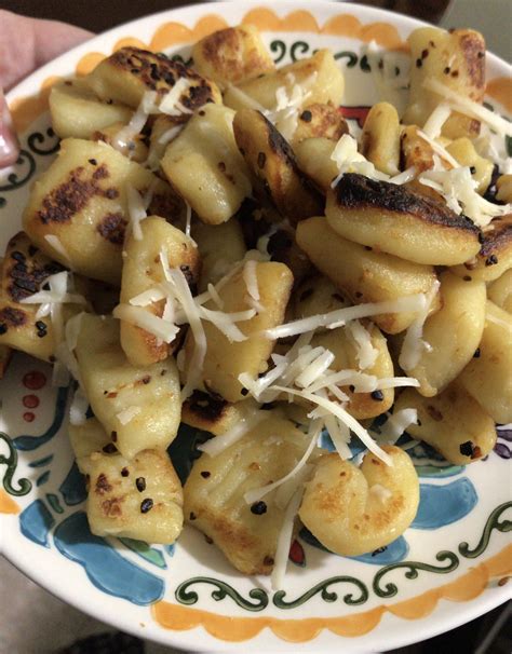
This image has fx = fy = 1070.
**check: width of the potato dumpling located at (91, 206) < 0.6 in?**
no

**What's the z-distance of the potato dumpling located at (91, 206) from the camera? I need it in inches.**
11.8 in

